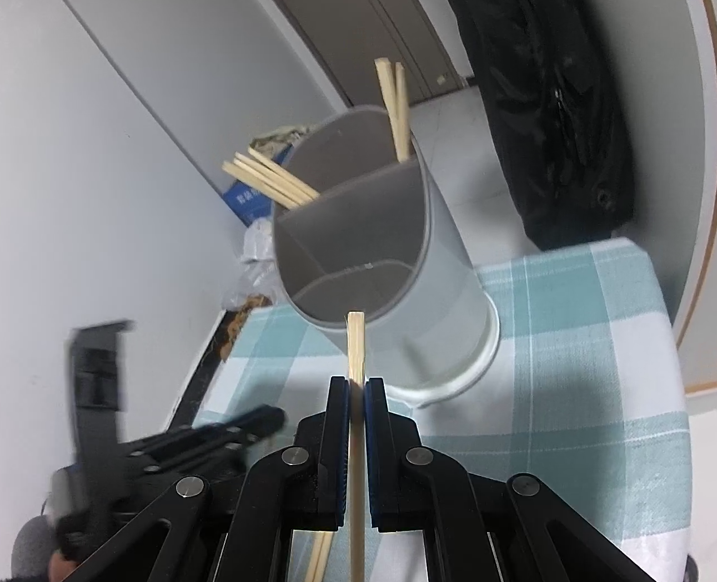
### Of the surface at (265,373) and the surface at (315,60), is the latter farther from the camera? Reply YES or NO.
YES.

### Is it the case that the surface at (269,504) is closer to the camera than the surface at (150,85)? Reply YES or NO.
YES.

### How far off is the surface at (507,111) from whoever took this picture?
About 28.6cm.

